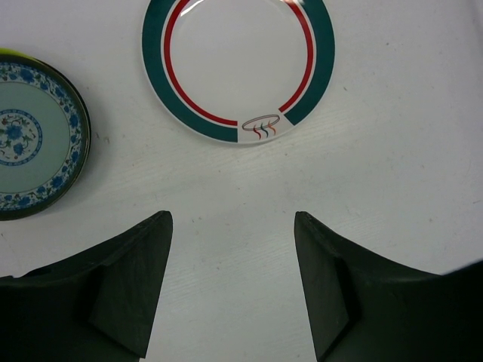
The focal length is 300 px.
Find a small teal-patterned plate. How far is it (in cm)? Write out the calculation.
Pixel: (44, 116)
Opposite edges: (45, 64), (45, 208)
Apparent span = 208 - 64 = 144 px
Physical span: about 13.3 cm
Depth = focal length * physical span / apparent span = 300 * 13.3 / 144 = 27.7 cm
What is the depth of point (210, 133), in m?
0.304
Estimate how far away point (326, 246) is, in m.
0.096
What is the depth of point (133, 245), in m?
0.101
